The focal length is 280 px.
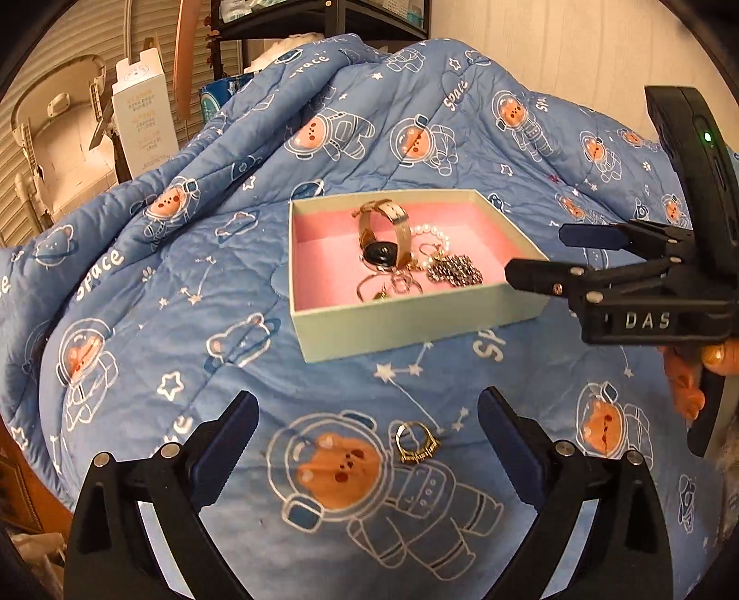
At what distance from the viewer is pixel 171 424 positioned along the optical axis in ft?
0.451

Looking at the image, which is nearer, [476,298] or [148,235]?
[476,298]

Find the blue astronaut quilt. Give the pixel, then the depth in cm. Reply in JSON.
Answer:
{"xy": [139, 323], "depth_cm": 18.5}

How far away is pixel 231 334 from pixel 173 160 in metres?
0.281

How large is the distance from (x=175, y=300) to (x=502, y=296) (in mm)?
264

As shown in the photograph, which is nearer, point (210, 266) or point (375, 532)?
point (375, 532)

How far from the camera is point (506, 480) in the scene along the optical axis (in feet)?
0.421

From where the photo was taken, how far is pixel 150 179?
0.245m

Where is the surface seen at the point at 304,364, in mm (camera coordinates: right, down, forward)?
(-42, 36, 181)

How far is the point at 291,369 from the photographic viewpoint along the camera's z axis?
0.582ft

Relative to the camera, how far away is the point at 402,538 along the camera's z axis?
10.7 centimetres

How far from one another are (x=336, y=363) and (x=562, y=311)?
0.688 ft

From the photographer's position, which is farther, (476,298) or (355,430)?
(476,298)

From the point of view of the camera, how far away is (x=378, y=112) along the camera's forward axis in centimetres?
30.7

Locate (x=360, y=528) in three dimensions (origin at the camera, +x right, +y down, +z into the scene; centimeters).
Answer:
(-0.4, 10.9, 11.1)

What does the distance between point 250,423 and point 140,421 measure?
0.375 feet

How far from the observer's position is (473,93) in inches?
12.86

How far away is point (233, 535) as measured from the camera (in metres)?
0.099
